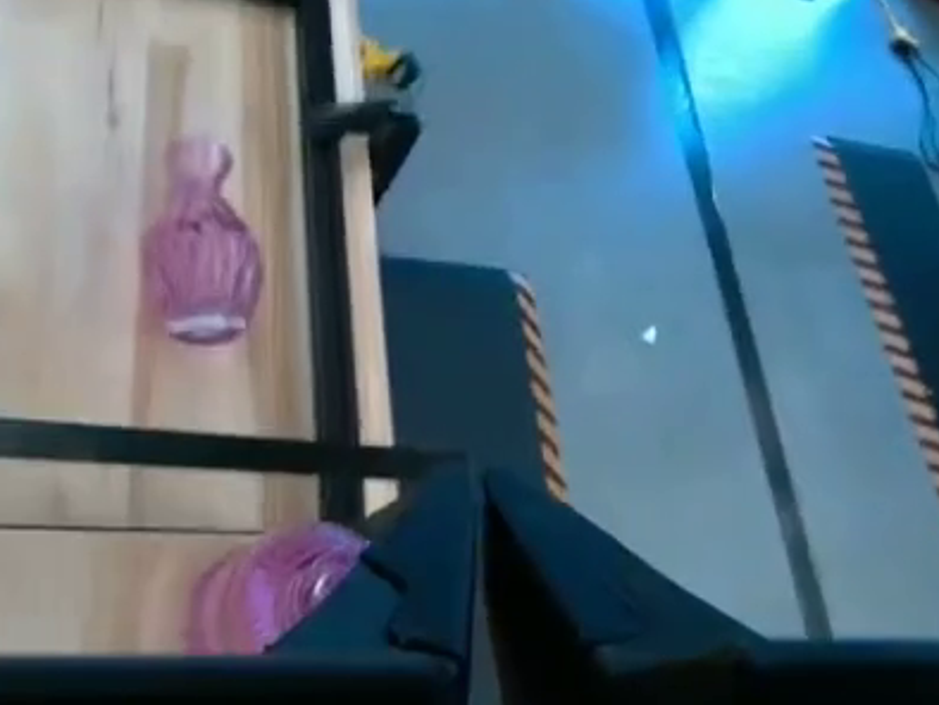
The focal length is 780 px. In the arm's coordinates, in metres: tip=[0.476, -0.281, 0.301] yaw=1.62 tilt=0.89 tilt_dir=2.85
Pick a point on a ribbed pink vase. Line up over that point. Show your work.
Ribbed pink vase: at (201, 263)
Going straight down, the gripper lands at: (230, 633)
Gap right in the picture ≈ -0.021 m
Gap up in the picture ≈ 0.179 m
Picture right, in the arm's axes = (cos(yaw), sin(yaw)) = (cos(1.62), sin(1.62)) = (-0.049, 0.999)
Picture up, in the arm's axes = (-sin(yaw), cos(yaw)) = (-0.999, -0.049)
Move = gap right × picture right + gap up × picture up = -0.021 × (-0.049, 0.999) + 0.179 × (-0.999, -0.049) = (-0.178, -0.030) m
Goal = tip + move = (0.476, -0.281) + (-0.178, -0.030) = (0.298, -0.311) m
Length of the move = √((-0.178)² + (-0.030)²) = 0.181 m
Lined up to begin with (within 0.02 m)? 0.181 ≥ 0.02, so no
